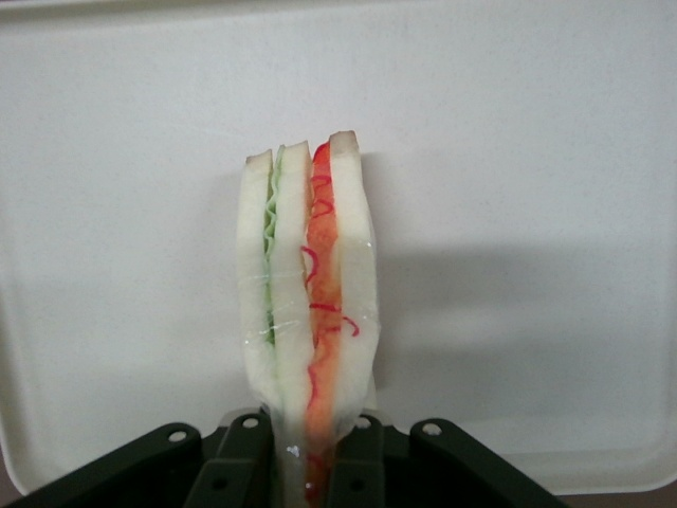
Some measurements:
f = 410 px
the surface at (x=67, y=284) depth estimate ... 22 cm.
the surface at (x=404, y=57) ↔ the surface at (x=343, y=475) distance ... 18 cm.
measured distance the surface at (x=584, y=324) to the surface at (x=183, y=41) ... 25 cm.
